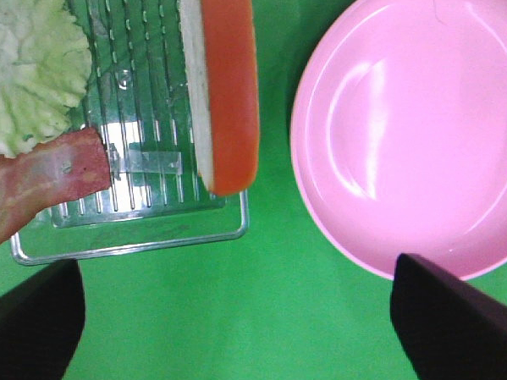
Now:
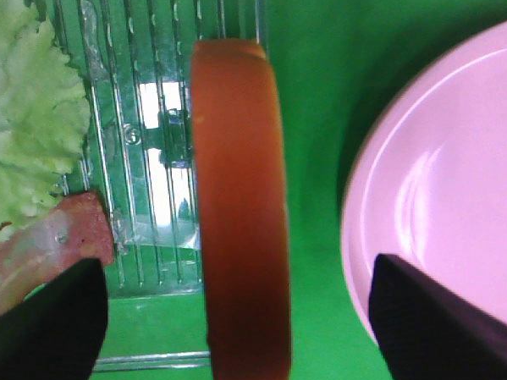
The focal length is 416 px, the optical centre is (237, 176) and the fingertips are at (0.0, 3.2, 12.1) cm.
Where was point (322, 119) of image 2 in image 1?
[271, 65]
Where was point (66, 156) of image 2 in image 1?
[74, 93]
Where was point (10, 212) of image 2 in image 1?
[33, 129]
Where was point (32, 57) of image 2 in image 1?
[49, 14]
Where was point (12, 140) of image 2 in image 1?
[35, 72]
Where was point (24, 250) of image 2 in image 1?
[36, 174]
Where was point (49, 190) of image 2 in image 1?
[62, 116]
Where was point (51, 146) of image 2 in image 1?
[62, 85]
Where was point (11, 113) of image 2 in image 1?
[35, 53]
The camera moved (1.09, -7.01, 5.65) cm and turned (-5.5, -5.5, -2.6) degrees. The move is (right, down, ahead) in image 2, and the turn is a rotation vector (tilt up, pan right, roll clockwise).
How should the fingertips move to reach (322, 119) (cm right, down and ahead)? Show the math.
Match in image 1: (271, 65)
Lens distortion: small
With the camera's turn undone = (271, 65) rotated by (5.5, 5.5, 2.6) degrees = (320, 22)
Shift in y = 22 - 119 = -97 px
Pixels from centre = 22 - 176 = -154 px
Depth = (focal length * move down - pixels from centre * move ahead) / shift = (416 * (-7.01) - (-154) * 5.65) / (-97) = (-2916.16 - (-870.1)) / (-97) = -2046.06 / (-97) = 21.1 cm
Right of the camera = (x - centre x) * depth / focal length = (322 - 237) * 21.1 / 416 = 4.3 cm
Down from the camera = (y - centre y) * depth / focal length = (119 - 176) * 21.1 / 416 = -2.9 cm
Offset = (right, down, depth) - fingertips = (4.3, -2.9, 21.1) - (0.0, 3.2, 12.1) = (4.3, -6.1, 9.0) cm
Between the fingers? no
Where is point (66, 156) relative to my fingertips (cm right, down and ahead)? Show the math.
Match in image 1: (74, 93)
Lens distortion: small
With the camera's turn undone = (74, 93) rotated by (5.5, 5.5, 2.6) degrees = (120, 47)
Shift in y = 47 - 156 = -109 px
Pixels from centre = 47 - 176 = -129 px
Depth = (focal length * move down - pixels from centre * move ahead) / shift = (416 * (-7.01) - (-129) * 5.65) / (-109) = (-2916.16 - (-728.85)) / (-109) = -2187.31 / (-109) = 20.1 cm
Right of the camera = (x - centre x) * depth / focal length = (66 - 237) * 20.1 / 416 = -8.3 cm
Down from the camera = (y - centre y) * depth / focal length = (156 - 176) * 20.1 / 416 = -1.0 cm
Offset = (right, down, depth) - fingertips = (-8.3, -1.0, 20.1) - (0.0, 3.2, 12.1) = (-8.3, -4.2, 8.0) cm
Between the fingers? no
